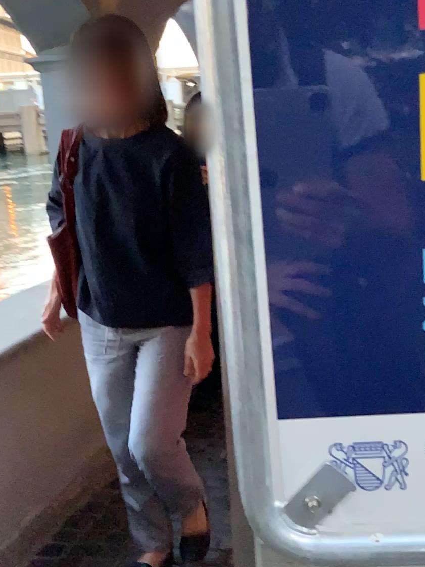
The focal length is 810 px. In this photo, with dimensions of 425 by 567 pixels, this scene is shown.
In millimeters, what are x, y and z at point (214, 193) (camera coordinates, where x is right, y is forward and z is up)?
(3, 1107, 121)

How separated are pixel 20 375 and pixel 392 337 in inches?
85.4

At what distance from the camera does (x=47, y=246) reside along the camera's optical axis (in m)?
2.43

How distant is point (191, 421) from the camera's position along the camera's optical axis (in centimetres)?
229

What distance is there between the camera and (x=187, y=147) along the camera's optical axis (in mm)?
2117

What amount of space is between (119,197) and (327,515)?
163 cm

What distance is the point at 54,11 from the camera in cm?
327

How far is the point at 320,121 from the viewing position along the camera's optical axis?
0.55m

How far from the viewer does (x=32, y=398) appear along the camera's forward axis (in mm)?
2669

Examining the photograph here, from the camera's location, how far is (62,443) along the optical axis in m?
2.87

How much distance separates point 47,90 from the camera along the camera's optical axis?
3.58 m

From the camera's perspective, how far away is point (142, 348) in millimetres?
2243

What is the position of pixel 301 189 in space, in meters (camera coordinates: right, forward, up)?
(0.06, 0.57, 0.07)

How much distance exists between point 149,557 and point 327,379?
1.98 metres

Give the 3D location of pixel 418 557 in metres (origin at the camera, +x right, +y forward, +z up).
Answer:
(0.17, 0.63, -0.22)

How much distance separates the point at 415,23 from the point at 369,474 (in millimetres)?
326
